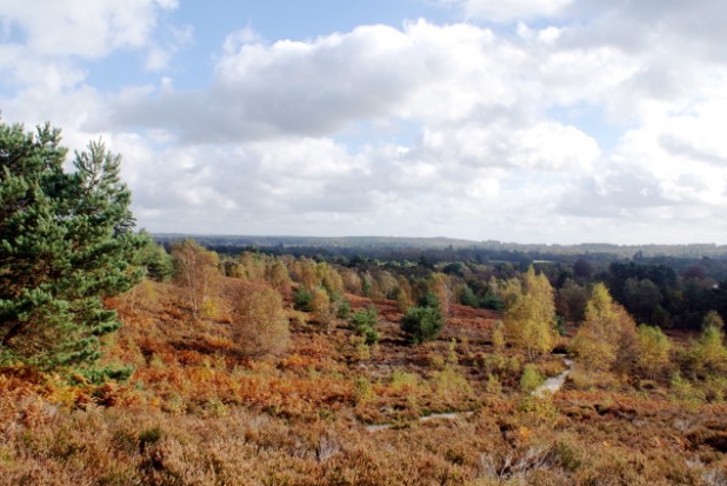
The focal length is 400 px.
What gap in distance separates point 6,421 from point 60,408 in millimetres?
2353

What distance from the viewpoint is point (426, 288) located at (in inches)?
2688

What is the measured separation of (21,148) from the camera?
40.1 ft

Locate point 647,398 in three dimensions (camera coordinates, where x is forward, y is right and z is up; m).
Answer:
(24.89, 17.53, -9.60)

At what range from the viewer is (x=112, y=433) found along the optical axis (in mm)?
7659

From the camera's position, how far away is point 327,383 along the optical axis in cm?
2197

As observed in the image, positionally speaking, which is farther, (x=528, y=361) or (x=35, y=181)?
(x=528, y=361)

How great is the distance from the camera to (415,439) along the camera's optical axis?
11.3 meters

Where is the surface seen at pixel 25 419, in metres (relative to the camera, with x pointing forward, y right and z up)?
(7.57, -6.35, -3.32)

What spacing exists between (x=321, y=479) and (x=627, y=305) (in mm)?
83722

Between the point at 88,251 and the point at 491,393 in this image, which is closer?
the point at 88,251

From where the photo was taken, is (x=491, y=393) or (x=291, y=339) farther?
(x=291, y=339)

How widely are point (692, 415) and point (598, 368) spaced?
1717 centimetres

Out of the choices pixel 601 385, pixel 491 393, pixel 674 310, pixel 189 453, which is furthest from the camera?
pixel 674 310

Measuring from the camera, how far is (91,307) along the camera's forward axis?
12.9 meters

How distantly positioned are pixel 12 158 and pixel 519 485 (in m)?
15.8

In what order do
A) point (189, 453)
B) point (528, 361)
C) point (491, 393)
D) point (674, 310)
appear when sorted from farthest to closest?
point (674, 310) → point (528, 361) → point (491, 393) → point (189, 453)

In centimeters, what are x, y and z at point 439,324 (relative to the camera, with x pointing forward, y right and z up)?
(3975, 748, -803)

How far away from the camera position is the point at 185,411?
12.8 metres

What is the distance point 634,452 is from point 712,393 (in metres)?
24.4

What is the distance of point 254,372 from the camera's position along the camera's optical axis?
78.4ft

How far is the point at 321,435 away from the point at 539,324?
2895 cm

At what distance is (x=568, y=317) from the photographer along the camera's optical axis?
71.0 m
